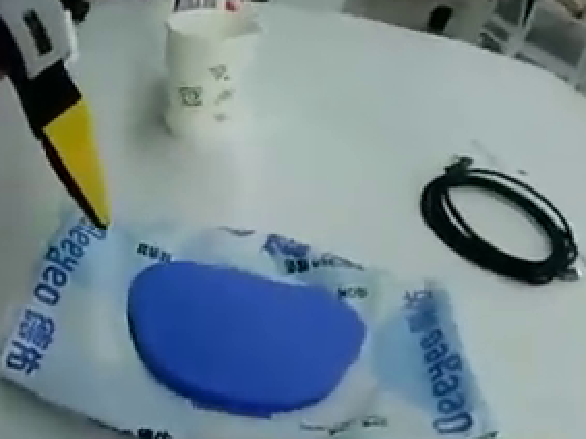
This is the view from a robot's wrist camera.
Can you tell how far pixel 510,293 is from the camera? 0.256 m
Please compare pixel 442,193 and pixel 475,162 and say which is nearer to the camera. pixel 442,193
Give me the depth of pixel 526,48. 2.365 m
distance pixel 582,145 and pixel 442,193 0.419 m
